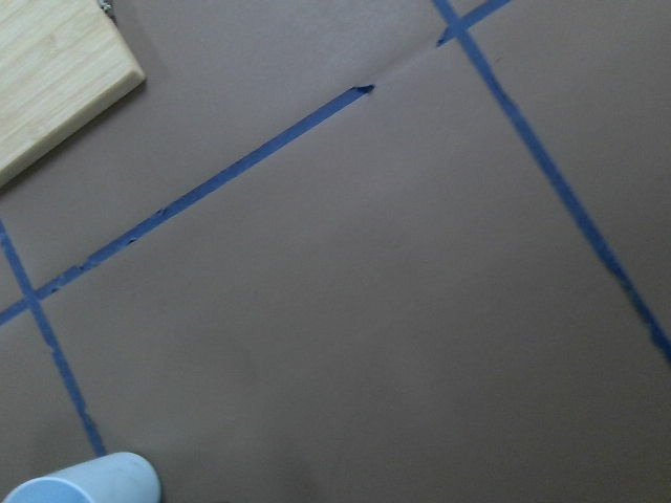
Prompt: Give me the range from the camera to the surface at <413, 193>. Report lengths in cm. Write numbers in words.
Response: thirty-five centimetres

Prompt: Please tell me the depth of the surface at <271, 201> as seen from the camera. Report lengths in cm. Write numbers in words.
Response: thirty-seven centimetres

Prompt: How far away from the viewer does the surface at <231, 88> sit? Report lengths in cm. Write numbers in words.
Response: thirty-eight centimetres

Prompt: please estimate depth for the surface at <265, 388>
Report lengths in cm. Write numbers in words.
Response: thirty-six centimetres

